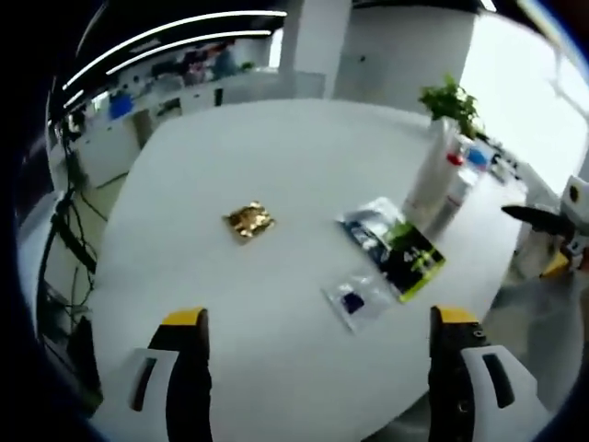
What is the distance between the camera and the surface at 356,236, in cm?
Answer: approx. 27.3 cm
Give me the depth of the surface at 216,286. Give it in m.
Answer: approx. 0.201 m
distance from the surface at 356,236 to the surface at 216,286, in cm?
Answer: approx. 19.7 cm
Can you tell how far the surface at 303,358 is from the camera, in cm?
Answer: approx. 16.1 cm
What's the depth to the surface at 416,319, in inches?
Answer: approx. 7.7 in
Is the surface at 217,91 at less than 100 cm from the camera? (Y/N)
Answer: N
